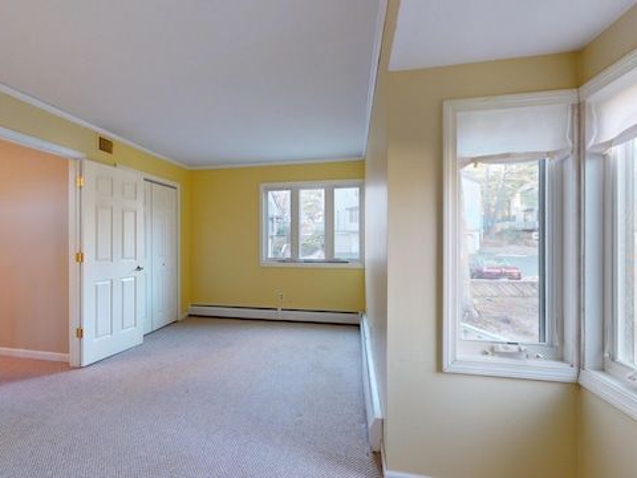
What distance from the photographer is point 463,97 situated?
5.49 ft

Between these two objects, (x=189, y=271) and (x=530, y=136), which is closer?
(x=530, y=136)

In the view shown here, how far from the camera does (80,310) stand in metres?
2.98

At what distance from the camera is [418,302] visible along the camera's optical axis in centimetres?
170

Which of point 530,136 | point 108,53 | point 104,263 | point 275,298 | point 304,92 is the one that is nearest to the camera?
point 530,136

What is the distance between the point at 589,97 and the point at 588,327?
39.4 inches

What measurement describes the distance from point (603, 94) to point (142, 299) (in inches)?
168

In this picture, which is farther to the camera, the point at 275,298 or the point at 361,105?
the point at 275,298

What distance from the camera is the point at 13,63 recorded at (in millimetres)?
2019

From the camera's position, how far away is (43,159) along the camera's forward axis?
10.2 ft

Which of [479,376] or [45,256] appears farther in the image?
[45,256]

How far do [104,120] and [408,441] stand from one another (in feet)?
12.0

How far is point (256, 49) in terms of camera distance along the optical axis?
205 cm

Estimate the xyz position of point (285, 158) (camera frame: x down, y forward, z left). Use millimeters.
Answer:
(-1180, 4809, 507)

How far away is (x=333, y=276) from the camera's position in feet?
16.1

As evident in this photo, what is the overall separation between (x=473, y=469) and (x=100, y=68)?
129 inches

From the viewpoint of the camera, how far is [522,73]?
65.0 inches

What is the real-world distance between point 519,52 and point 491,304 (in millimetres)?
1179

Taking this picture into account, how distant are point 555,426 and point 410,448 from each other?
65 cm

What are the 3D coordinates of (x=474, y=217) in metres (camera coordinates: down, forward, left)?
(-0.11, 1.76, -0.77)

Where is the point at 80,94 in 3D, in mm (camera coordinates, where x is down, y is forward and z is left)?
(-1195, 2519, 1982)

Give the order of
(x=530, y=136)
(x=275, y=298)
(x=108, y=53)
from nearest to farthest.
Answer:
(x=530, y=136), (x=108, y=53), (x=275, y=298)

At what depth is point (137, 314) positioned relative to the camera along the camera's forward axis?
369 cm
